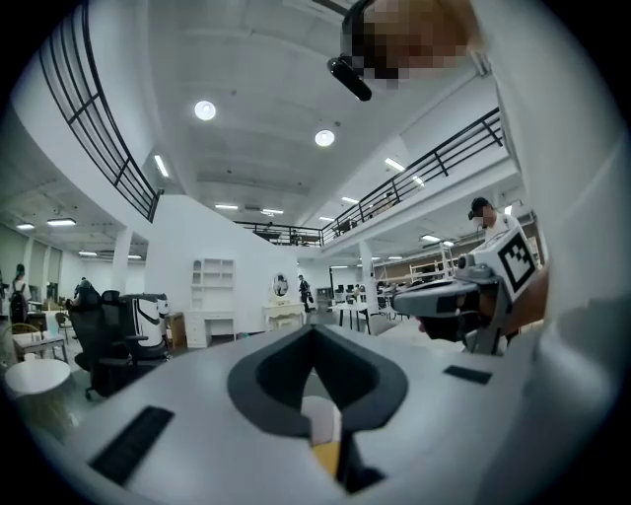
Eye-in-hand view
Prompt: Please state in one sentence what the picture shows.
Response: The picture shows a fisheye view from a gripper-mounted camera of a large white room with an upper gallery, various furniture and several people.

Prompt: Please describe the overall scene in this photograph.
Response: The photograph is a wide fisheye view of a spacious, bright indoor hall with white walls, ceiling lights and an upper level bordered by dark railings. A dark gripper on a grey device occupies the foreground, and furniture such as chairs, tables and white shelving stands further back. Several people are present, including one at the right and one whose blurred face appears at the top.

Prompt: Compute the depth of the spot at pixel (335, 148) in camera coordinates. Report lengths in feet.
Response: 15.2 ft.

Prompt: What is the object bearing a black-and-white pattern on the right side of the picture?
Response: It is a white panel displaying a square black-and-white fiducial marker, attached to a grey device.

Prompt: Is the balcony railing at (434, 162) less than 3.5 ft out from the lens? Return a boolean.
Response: False

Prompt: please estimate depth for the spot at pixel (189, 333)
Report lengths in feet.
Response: 7.0 ft.

